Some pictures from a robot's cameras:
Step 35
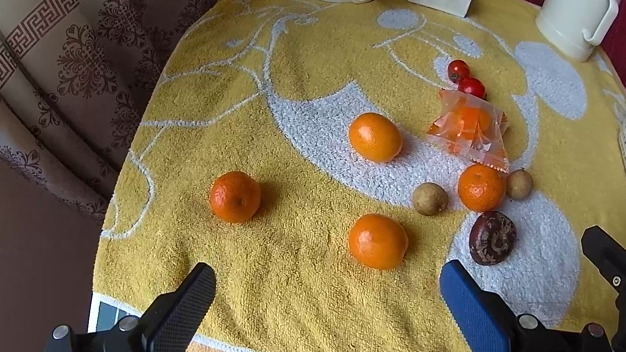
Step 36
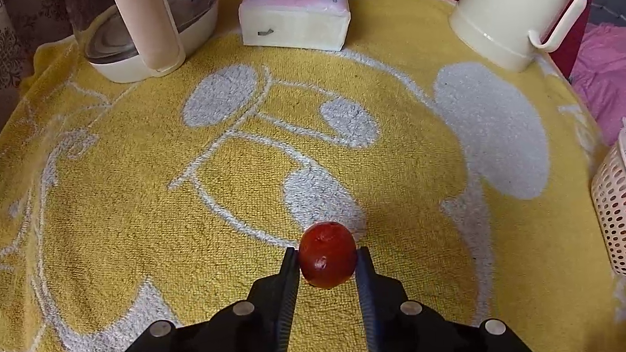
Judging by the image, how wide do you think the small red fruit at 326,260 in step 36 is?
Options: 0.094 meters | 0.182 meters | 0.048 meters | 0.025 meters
0.025 meters
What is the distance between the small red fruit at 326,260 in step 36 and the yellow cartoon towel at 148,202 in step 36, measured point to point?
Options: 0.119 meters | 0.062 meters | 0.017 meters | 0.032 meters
0.119 meters
